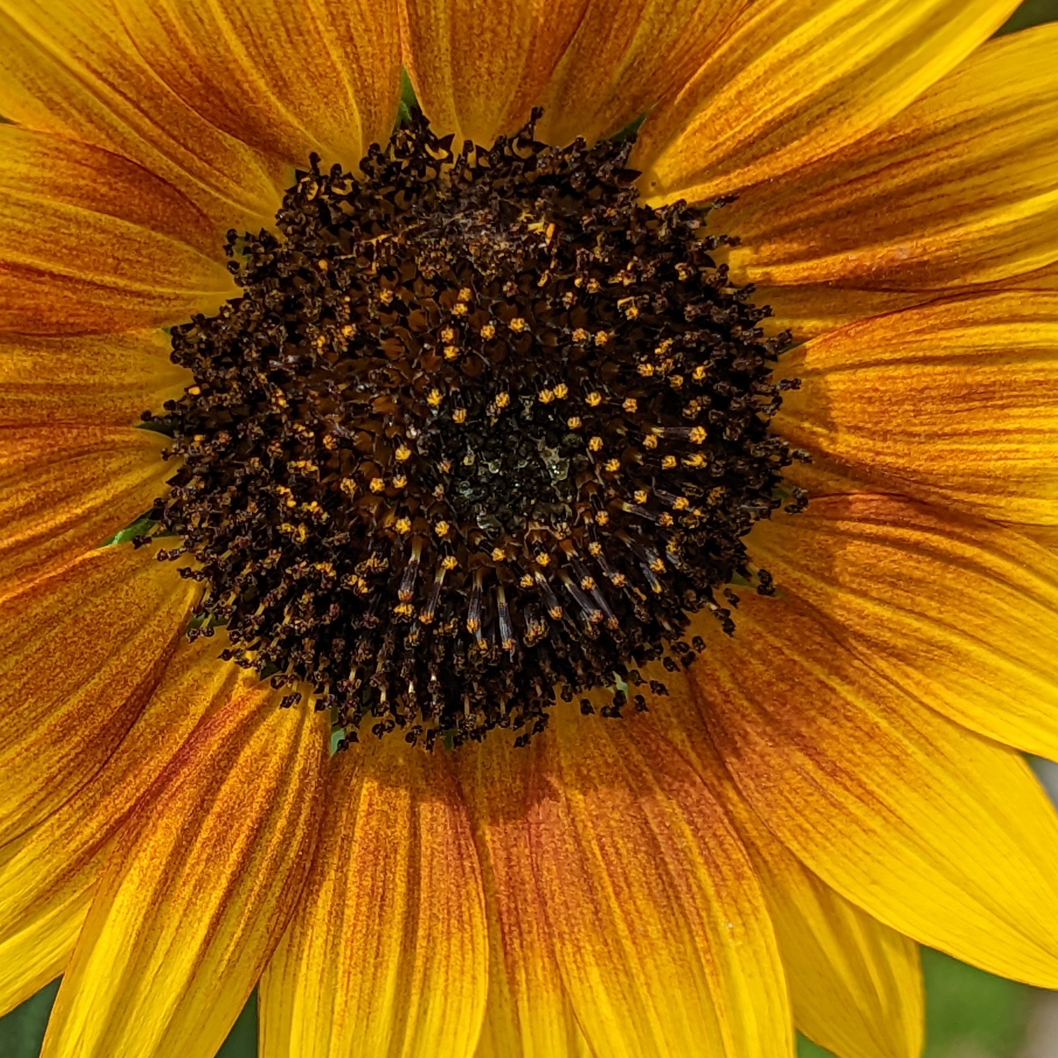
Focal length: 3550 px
I want to know how far the disk floret seen at <472, 439> is from the camera. No need to be exact. approximately 32 cm
Depth to point <760, 1004>, please. No need to be exact. approximately 30 cm
Need depth of point <531, 670> from the camera. No need to be exact. approximately 31 cm
Find the depth of point <808, 85>. No need to be exact. approximately 28 cm
What's the camera depth reading for point <267, 473>? No need to be exact. approximately 31 cm
What's the straight distance from the disk floret seen at <472, 439> over to point <808, 85>? No need to be exact. approximately 5 cm
